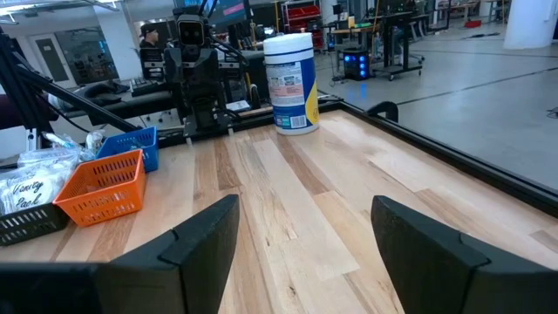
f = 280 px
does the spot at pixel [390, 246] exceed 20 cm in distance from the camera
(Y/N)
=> N
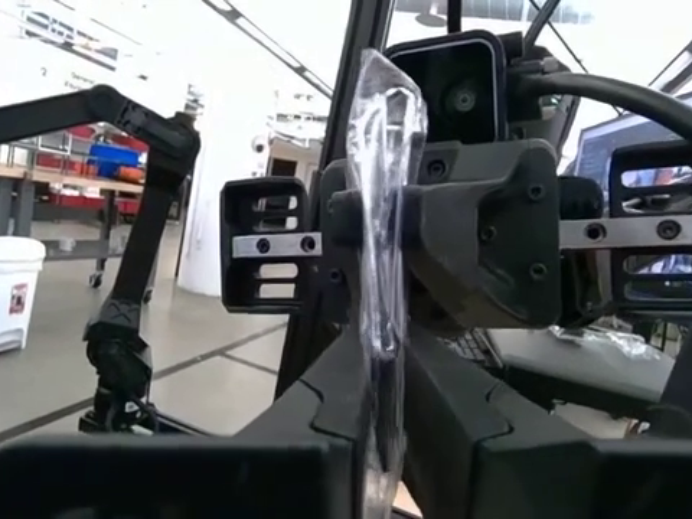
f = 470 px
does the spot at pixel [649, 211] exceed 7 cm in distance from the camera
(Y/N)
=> Y
